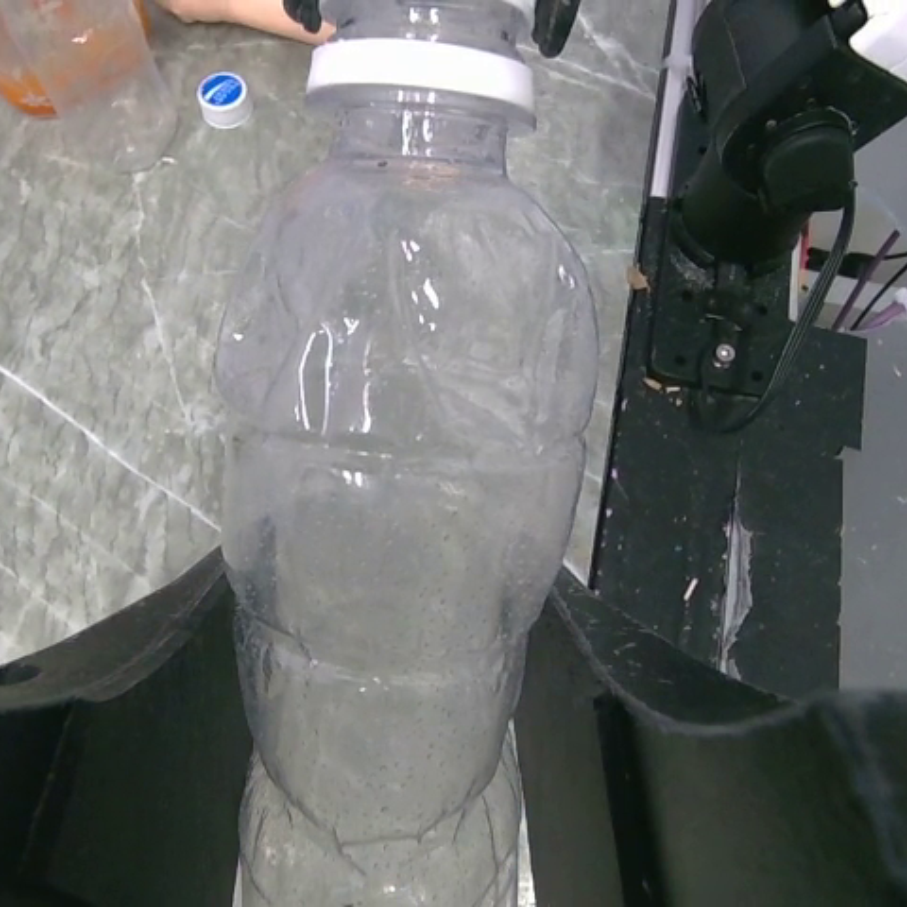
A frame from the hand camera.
**Question:** If the camera's axes are x right, y down, z forward, what are the coordinates of the bottle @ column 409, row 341 relative to the camera, in metres?
**Answer:** (-0.002, -0.013, 0.083)

